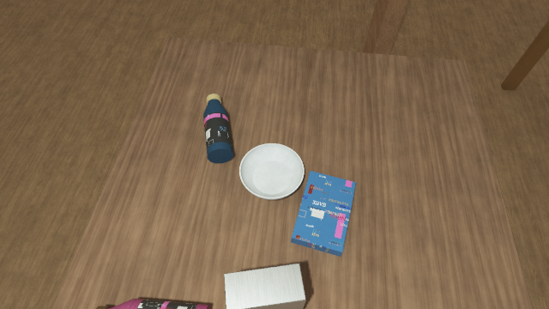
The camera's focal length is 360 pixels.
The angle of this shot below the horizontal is 56 degrees.
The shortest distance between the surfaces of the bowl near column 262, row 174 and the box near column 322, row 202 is 0.4 in.
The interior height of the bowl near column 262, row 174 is 1.1 in.
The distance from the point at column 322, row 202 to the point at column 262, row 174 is 5.0 in.
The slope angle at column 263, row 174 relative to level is 0 degrees.
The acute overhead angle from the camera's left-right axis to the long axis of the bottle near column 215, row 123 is 80 degrees.
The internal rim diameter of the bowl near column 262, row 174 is 4.4 in.
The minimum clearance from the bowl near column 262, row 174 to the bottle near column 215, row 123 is 0.9 in.
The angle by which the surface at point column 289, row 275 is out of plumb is 90 degrees.
